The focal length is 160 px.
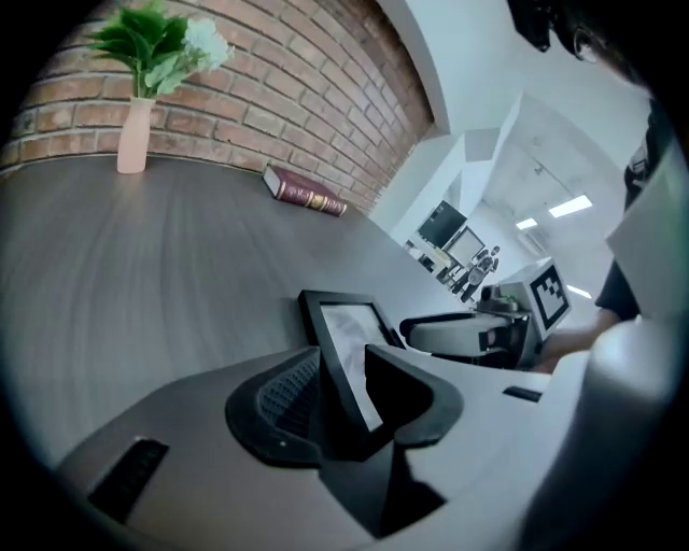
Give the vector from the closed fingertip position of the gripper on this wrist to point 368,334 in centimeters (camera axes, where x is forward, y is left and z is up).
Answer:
(6.6, -2.2, -1.8)

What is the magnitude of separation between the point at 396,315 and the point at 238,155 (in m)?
0.56

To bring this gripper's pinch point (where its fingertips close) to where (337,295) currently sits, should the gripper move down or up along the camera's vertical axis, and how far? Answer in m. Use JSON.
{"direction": "up", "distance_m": 0.025}

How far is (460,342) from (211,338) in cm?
20.4

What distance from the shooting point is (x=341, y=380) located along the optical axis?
0.12 m

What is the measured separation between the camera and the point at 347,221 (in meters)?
0.52

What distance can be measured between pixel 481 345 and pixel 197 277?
265 millimetres

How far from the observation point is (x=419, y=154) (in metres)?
0.79

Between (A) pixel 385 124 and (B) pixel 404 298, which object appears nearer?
(B) pixel 404 298

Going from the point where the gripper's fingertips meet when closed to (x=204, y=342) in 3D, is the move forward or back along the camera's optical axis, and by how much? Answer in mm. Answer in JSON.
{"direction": "back", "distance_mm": 20}

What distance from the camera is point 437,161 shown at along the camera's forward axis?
738mm

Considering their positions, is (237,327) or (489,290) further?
(489,290)

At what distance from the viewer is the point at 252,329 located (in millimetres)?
120

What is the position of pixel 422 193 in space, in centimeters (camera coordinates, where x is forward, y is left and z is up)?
(83.8, -46.6, 45.8)

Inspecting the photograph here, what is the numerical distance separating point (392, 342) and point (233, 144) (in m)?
0.57

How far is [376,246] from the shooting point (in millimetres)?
474

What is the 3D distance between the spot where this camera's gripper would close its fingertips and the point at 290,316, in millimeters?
72

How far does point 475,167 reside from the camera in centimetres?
129.0

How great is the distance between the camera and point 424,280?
1.697 feet

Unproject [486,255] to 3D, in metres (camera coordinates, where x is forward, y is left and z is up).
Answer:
(3.217, -3.523, 0.393)

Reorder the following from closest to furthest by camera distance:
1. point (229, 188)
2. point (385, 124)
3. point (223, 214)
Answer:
point (223, 214), point (229, 188), point (385, 124)

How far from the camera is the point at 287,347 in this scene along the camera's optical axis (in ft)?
0.41

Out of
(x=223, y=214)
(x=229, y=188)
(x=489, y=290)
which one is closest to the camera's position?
(x=489, y=290)

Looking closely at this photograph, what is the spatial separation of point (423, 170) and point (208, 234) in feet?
3.42

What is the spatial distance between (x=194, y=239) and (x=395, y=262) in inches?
18.43

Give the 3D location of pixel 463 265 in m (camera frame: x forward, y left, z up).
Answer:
(1.892, -1.627, 0.085)
